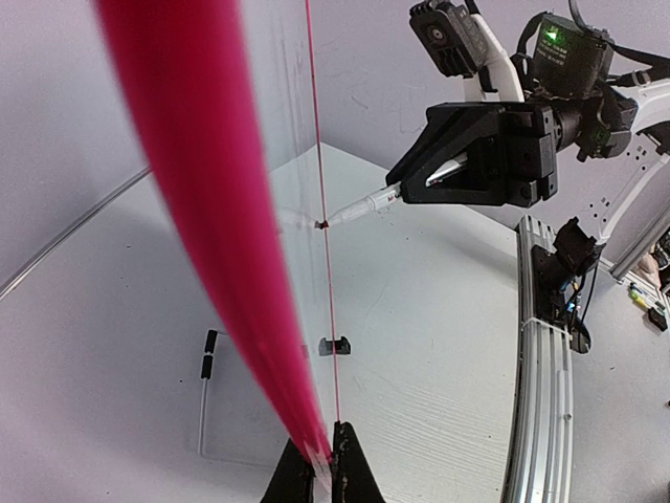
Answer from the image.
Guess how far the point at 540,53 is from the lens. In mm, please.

224 mm.

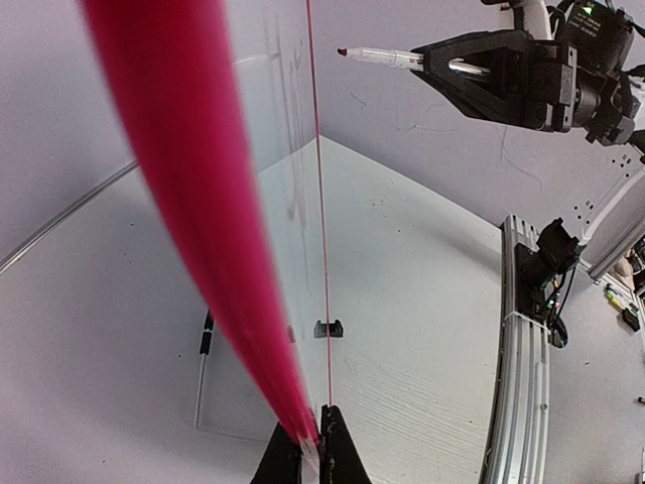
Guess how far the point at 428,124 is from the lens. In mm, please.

638 mm.

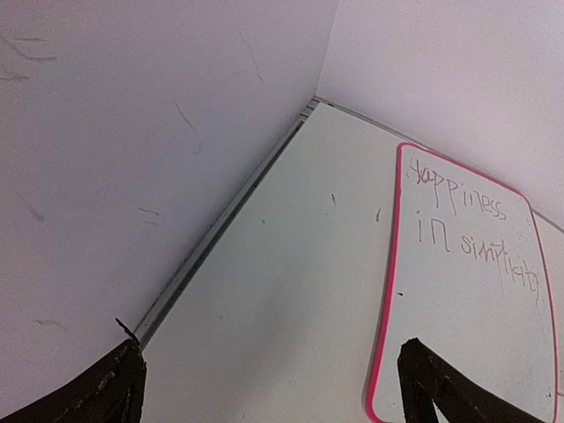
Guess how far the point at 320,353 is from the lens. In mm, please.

264 mm.

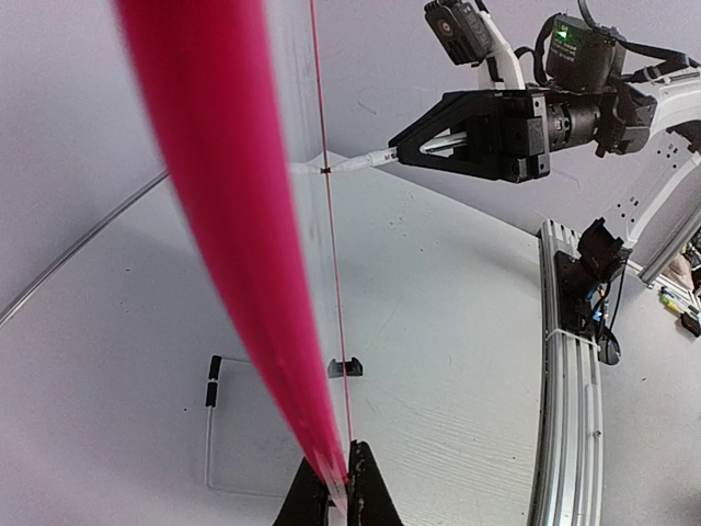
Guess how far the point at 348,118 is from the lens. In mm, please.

702 mm.

